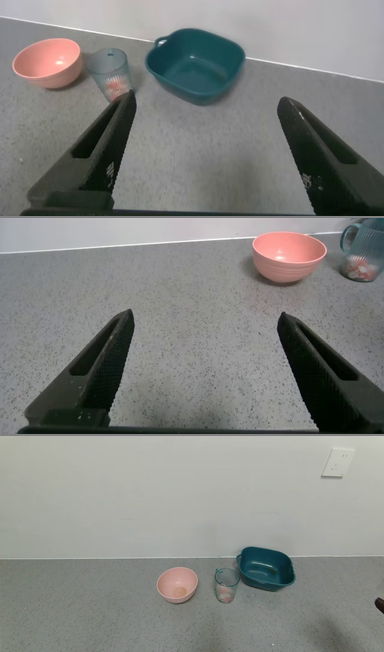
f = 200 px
From the camera, how far is the tub near (195, 65)?
Depth: 55.8 centimeters.
Can you tell if the surface at (366, 21) is closer to the camera than the cup near (109, 73)?
No
Looking at this photo, what's the depth of the surface at (309, 81)?
I'd say 54.0 centimeters.
